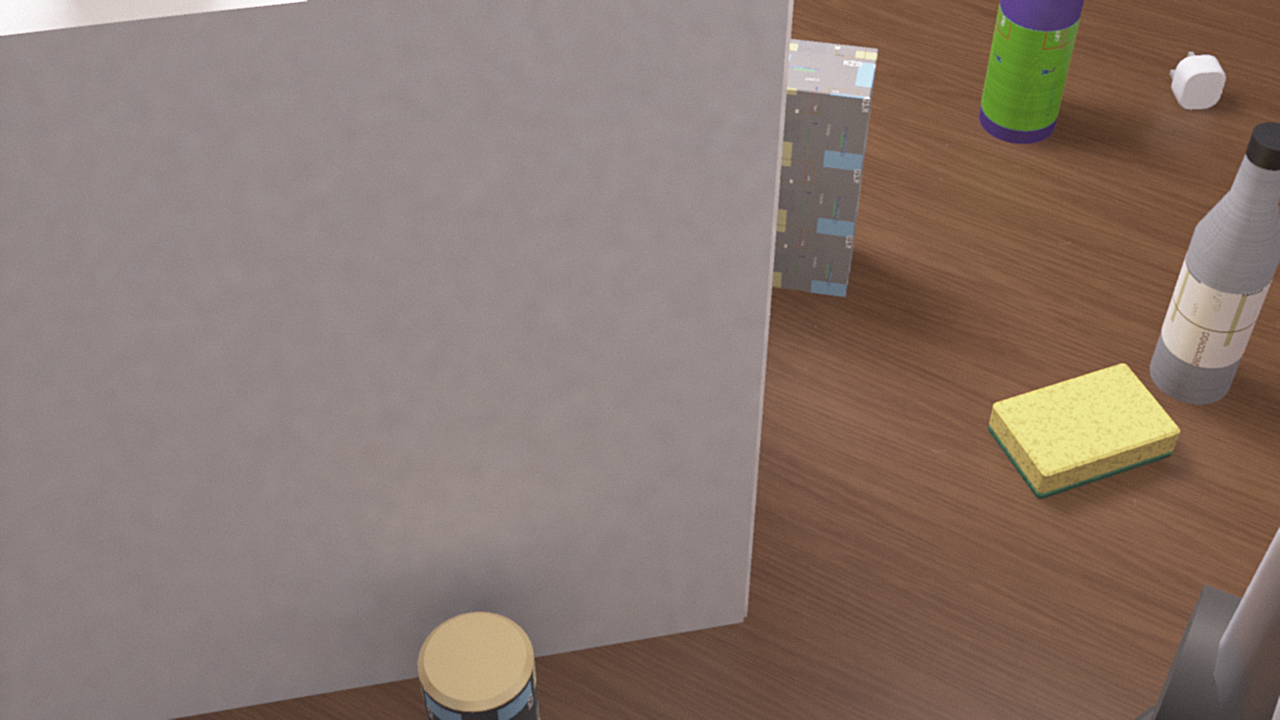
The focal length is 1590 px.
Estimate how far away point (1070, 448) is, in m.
1.13
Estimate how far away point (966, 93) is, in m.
1.46
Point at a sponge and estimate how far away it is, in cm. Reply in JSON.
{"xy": [1082, 431], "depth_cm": 113.7}
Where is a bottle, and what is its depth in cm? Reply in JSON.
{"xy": [1223, 280], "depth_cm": 110.5}
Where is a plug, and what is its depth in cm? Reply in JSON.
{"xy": [1198, 82], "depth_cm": 141.6}
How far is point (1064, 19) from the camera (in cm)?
131.5
